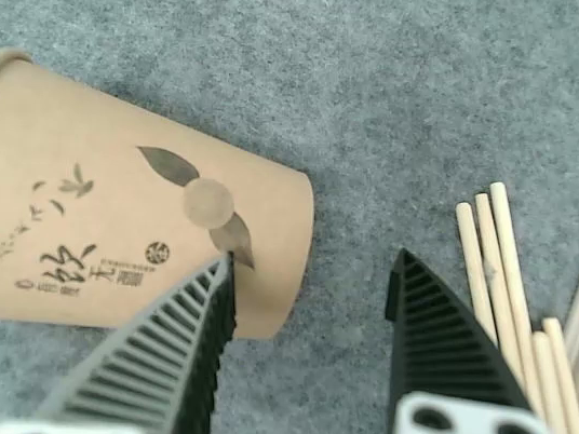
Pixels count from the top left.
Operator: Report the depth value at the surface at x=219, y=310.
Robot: 0.114 metres
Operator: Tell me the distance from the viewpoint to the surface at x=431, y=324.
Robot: 0.102 metres
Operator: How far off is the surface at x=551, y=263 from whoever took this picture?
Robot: 0.200 metres
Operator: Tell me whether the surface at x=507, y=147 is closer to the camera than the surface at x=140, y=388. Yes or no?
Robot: no
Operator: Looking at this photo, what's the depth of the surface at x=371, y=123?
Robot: 0.201 metres
